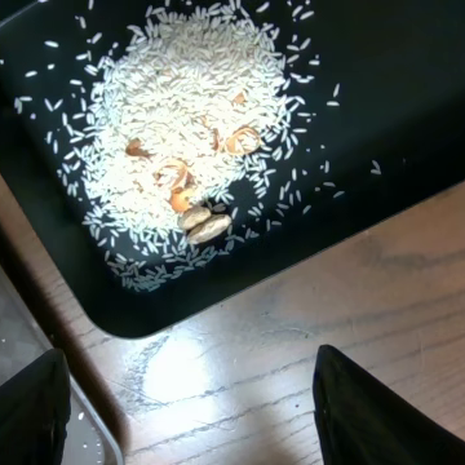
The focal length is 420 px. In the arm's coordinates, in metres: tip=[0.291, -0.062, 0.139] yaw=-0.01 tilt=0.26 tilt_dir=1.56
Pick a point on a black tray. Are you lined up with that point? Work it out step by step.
Black tray: pixel (452, 103)
Spot straight below the gripper: (185, 248)
Error right in the image ≈ 0.143 m
Error up in the image ≈ 0.080 m
Image right, in the arm's axes = (cos(yaw), sin(yaw)) = (cos(-0.01), sin(-0.01)) = (1.000, -0.010)
Image up, in the arm's axes = (-sin(yaw), cos(yaw)) = (0.010, 1.000)
Move = error right · image right + error up · image up = 0.143 · (1.000, -0.010) + 0.080 · (0.010, 1.000) = (0.144, 0.079) m
New position = tip + move = (0.291, -0.062) + (0.144, 0.079) = (0.435, 0.017) m
Distance to move = √(0.144² + 0.079²) = 0.164 m
Lined up (within 0.02 m)? 0.164 ≥ 0.02, so no
